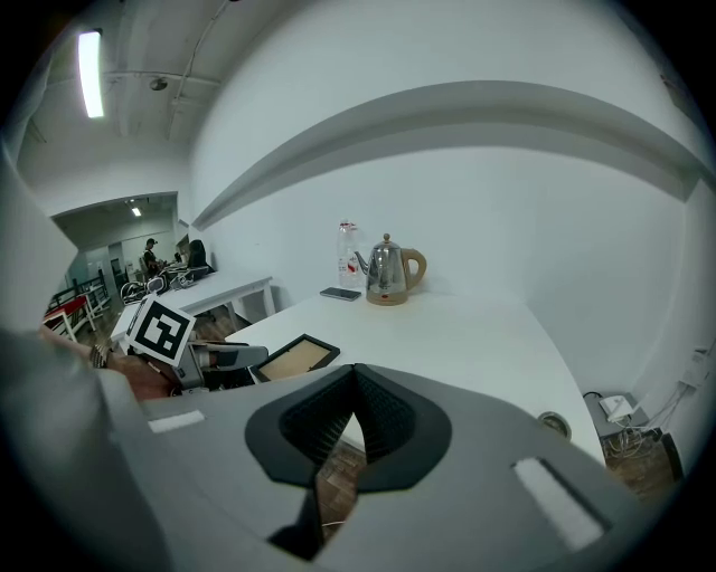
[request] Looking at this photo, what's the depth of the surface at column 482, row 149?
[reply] Measured from the camera, the surface at column 482, row 149 is 40.3 cm away.
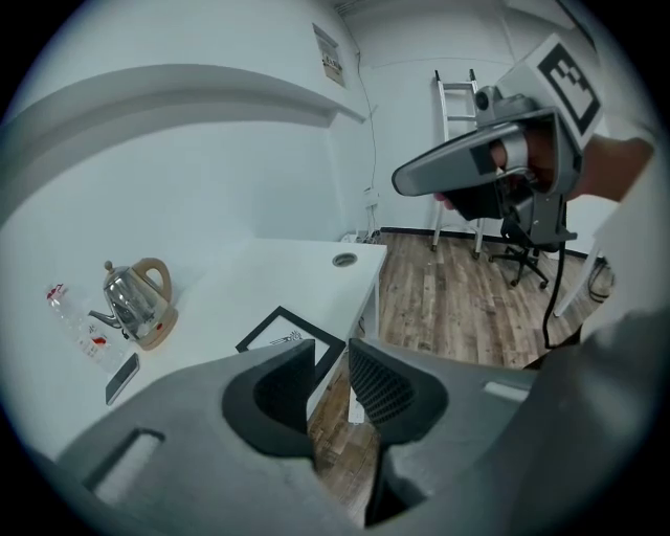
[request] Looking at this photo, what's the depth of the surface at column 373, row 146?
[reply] Measured from the camera, the surface at column 373, row 146 is 149.7 cm away.
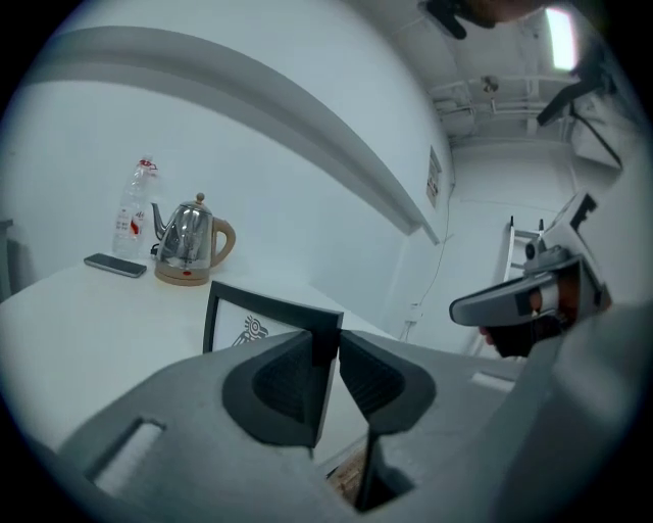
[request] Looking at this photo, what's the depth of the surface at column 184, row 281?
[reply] Measured from the camera, the surface at column 184, row 281 is 29.8 cm away.
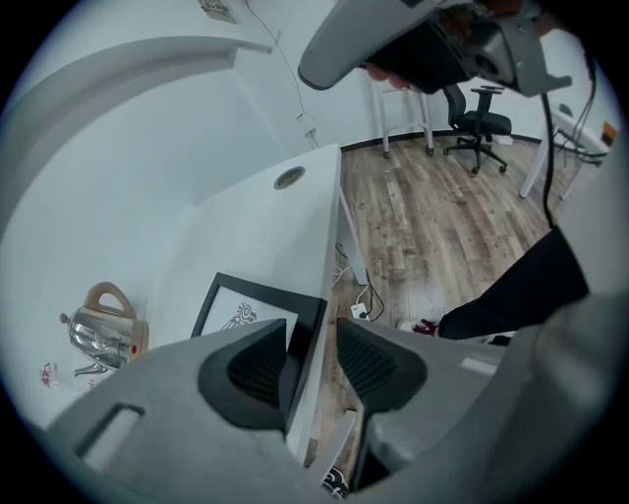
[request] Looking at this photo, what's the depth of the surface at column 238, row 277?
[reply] Measured from the camera, the surface at column 238, row 277 is 17.8 cm away.
